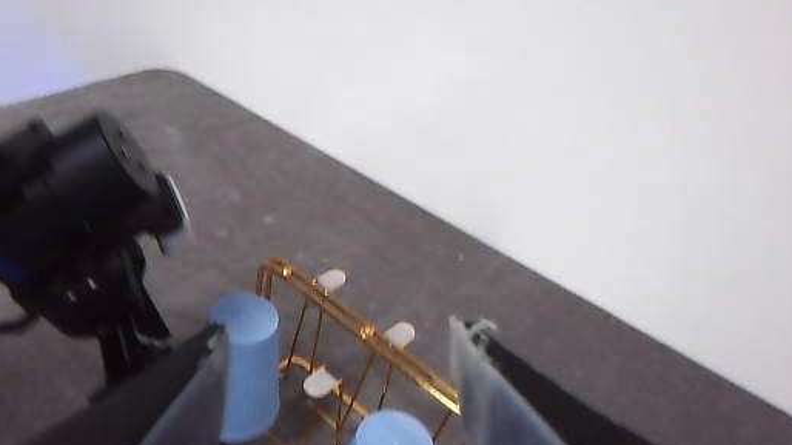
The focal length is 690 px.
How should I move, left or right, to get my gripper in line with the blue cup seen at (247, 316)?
left
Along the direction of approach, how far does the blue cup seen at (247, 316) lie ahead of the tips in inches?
approximately 14.5 inches
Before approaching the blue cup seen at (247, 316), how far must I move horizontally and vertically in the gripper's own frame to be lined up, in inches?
left by 3.3 inches, down by 8.3 inches
